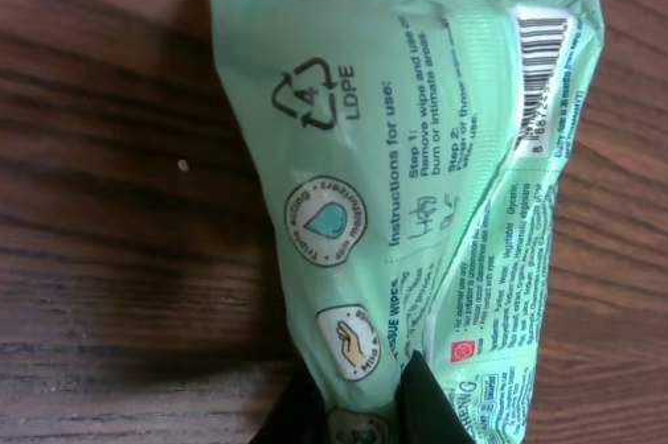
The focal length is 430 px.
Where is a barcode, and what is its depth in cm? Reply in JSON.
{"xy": [541, 31], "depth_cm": 8.9}
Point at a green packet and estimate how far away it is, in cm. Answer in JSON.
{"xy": [406, 83], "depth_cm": 6.9}
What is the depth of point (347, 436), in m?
0.07
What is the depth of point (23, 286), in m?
0.08
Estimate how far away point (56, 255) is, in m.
0.08
